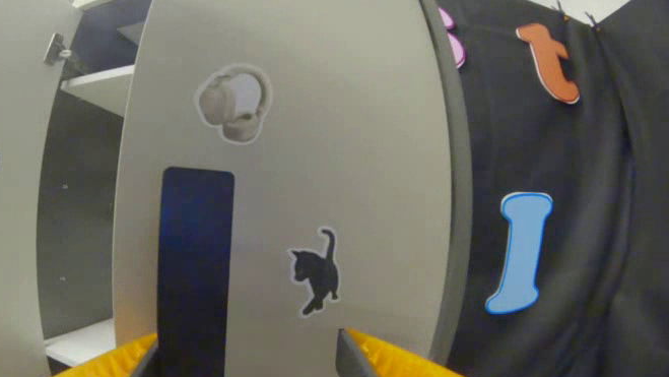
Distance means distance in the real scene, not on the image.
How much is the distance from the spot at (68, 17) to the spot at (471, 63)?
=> roughly 31.1 inches
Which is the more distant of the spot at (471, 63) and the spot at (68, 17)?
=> the spot at (471, 63)
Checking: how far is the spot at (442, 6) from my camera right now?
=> roughly 27.3 inches
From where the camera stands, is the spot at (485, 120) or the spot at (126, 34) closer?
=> the spot at (126, 34)
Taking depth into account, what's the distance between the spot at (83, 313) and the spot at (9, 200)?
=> roughly 11.1 inches
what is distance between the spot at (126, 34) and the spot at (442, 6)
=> roughly 29.3 inches
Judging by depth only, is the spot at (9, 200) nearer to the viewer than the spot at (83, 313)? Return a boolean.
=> true
